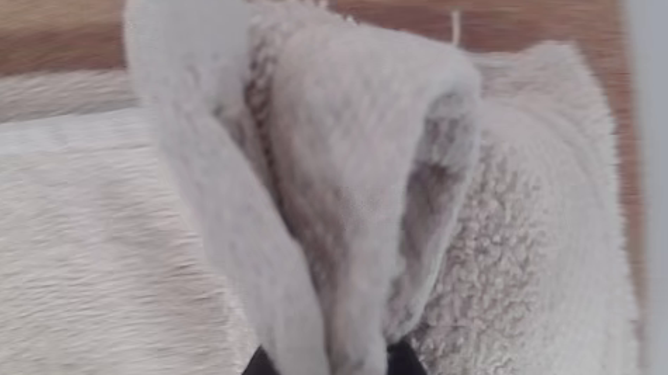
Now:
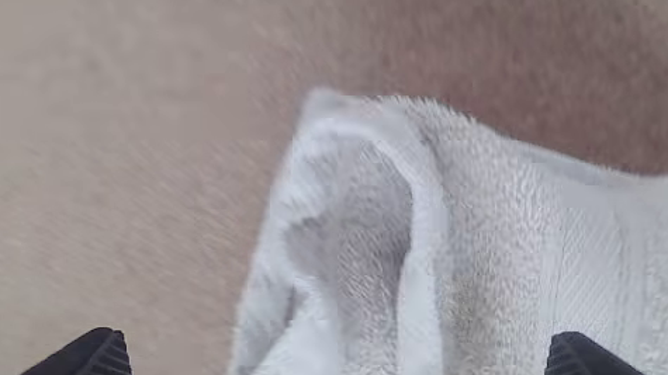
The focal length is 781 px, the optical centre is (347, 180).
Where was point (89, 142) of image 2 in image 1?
out of view
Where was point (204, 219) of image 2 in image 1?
out of view
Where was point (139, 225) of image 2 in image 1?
out of view
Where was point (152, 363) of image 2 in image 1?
out of view
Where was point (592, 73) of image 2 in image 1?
out of view
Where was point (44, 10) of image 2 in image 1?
out of view
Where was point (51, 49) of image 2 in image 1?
out of view
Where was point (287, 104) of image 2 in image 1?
out of view
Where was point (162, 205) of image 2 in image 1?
out of view
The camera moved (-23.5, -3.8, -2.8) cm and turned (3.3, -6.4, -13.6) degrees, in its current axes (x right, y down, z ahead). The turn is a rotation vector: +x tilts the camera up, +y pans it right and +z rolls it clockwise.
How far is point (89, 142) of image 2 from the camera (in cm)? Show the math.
In image 1: out of view, so can't triangulate
Estimated depth ~ 24.9 cm
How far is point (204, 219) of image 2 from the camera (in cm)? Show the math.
In image 1: out of view, so can't triangulate
Estimated depth ~ 24.6 cm
